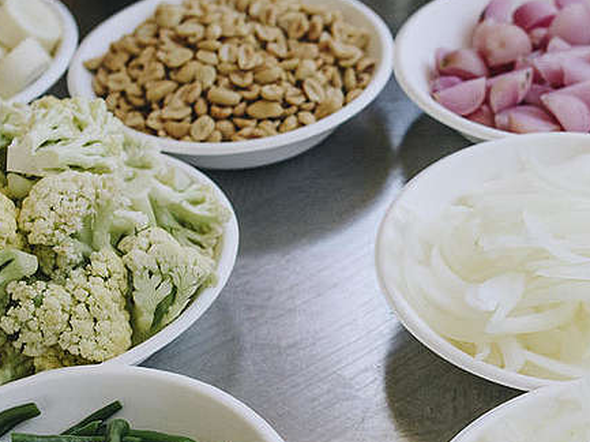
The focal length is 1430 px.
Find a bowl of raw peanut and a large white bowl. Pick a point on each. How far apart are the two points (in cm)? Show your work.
Bowl of raw peanut: at (237, 70), depth ≈ 75.4 cm
Large white bowl: at (127, 356), depth ≈ 61.2 cm
Gap in the image plane ≈ 14.7 cm
Depth gap = 75.4 - 61.2 = 14.2 cm
Distance = √(gap in the image plane² + depth gap²) = √(14.7² + 14.2²) = 20.4 cm
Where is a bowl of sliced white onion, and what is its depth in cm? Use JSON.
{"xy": [572, 261], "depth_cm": 62.5}
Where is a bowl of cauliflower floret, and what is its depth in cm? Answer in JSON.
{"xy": [26, 247], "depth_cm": 61.3}
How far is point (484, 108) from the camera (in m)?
0.767
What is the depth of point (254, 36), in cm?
77.4
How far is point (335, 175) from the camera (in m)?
0.775
